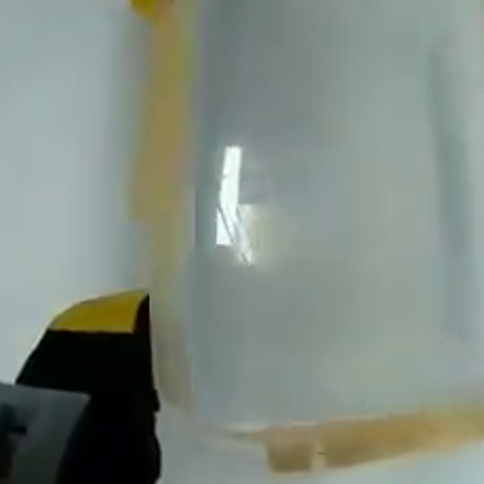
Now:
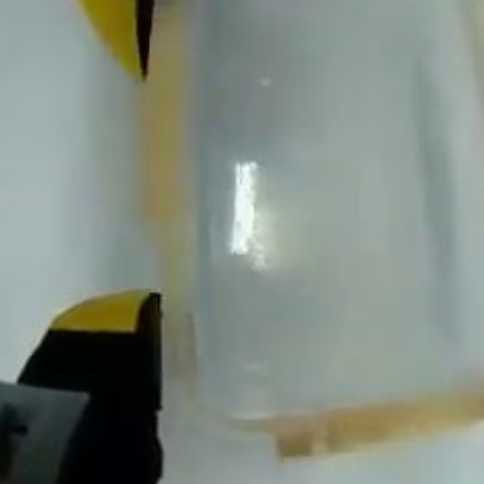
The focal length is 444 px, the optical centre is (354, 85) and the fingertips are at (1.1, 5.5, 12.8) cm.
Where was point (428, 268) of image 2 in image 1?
[447, 270]
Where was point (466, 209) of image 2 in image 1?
out of view
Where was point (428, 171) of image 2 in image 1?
[450, 166]
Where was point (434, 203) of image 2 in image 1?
[455, 200]
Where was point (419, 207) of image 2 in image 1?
[441, 204]
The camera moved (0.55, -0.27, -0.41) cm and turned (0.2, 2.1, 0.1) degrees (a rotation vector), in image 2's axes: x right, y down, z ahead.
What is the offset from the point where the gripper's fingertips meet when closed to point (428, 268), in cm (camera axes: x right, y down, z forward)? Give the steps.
Match in image 1: (447, 270)
Lens distortion: too large to triangulate
Estimated depth ≈ 16.2 cm
Right of the camera ≈ 2.9 cm
Down from the camera ≈ 7.1 cm
From the fingertips = (right, down, depth) − fingertips = (2.9, 7.1, 16.2) − (1.1, 5.5, 12.8) = (1.8, 1.6, 3.4) cm
Would the fingertips close on that exact spot? no
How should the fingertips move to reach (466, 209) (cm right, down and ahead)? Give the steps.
Match in image 1: out of view, so can't triangulate
Estimated depth ≈ 17.8 cm
Right of the camera ≈ 4.7 cm
Down from the camera ≈ 5.2 cm
From the fingertips = (right, down, depth) − fingertips = (4.7, 5.2, 17.8) − (1.1, 5.5, 12.8) = (3.6, -0.3, 5.0) cm
Would the fingertips close on that exact spot? no
